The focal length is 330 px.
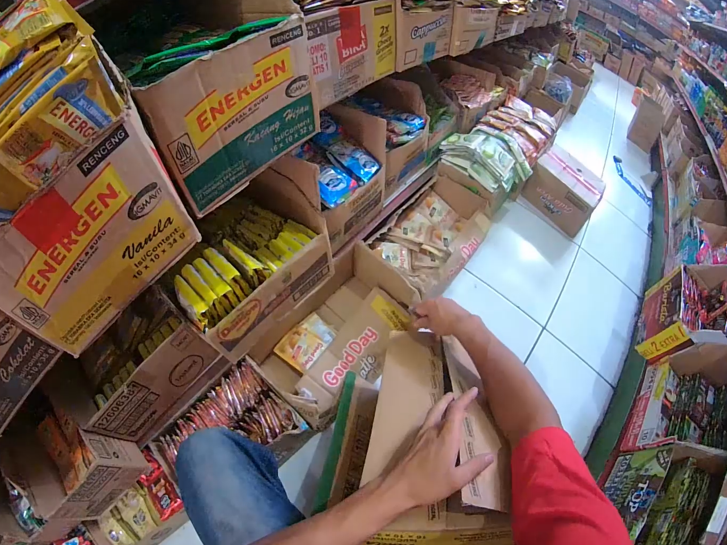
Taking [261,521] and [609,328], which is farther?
[609,328]

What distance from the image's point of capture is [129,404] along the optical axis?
0.44 meters

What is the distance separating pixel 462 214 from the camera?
0.97 metres

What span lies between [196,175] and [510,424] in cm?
48.3

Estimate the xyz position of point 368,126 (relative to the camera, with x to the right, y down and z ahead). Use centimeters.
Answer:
(1.7, -31.7, 66.3)

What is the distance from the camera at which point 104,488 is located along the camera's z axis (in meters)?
0.37

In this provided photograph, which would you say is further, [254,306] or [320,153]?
[320,153]

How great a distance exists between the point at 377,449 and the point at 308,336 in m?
0.45

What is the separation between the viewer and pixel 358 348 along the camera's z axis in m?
0.78

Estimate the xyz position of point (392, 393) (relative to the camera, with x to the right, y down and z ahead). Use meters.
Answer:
(0.049, 0.191, 0.498)

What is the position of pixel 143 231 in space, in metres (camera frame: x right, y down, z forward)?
(-0.215, -0.043, 0.270)

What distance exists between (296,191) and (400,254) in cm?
38.7

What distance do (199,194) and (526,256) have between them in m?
0.95

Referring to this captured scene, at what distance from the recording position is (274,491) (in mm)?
450

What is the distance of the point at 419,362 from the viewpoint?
0.57 metres

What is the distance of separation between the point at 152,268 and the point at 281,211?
0.42 m

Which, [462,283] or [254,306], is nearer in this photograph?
[254,306]

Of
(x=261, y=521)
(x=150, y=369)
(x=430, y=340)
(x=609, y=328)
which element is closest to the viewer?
(x=261, y=521)

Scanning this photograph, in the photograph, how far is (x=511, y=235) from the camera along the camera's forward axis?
1012 millimetres

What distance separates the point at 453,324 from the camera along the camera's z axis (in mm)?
550

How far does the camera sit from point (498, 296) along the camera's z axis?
90.8cm

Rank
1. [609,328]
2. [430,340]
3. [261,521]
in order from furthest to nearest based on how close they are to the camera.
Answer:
1. [609,328]
2. [430,340]
3. [261,521]

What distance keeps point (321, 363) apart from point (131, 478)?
52.0cm
